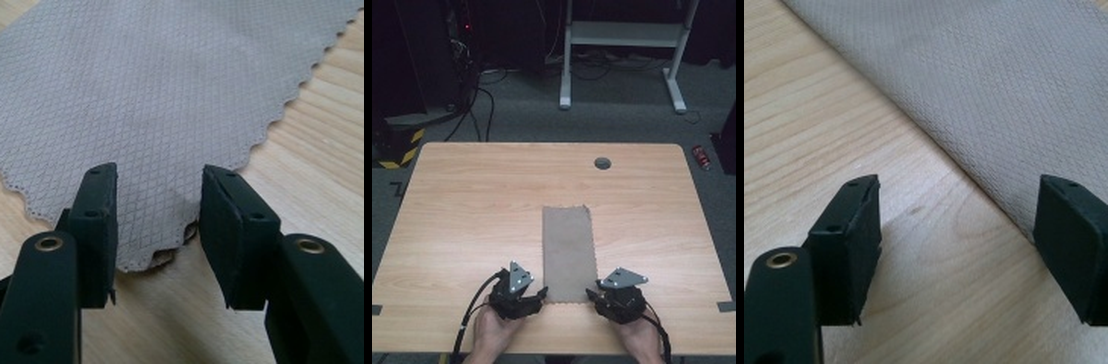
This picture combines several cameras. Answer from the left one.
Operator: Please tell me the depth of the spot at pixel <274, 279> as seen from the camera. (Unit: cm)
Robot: Around 7 centimetres.
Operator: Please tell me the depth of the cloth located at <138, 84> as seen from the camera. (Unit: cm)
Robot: Around 14 centimetres.
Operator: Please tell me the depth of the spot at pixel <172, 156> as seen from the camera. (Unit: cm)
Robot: Around 12 centimetres.
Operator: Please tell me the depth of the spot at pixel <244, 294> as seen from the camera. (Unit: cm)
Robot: Around 8 centimetres.
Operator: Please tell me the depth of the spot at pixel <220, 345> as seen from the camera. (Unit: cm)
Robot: Around 10 centimetres.
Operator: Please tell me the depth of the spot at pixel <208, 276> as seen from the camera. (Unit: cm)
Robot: Around 11 centimetres.
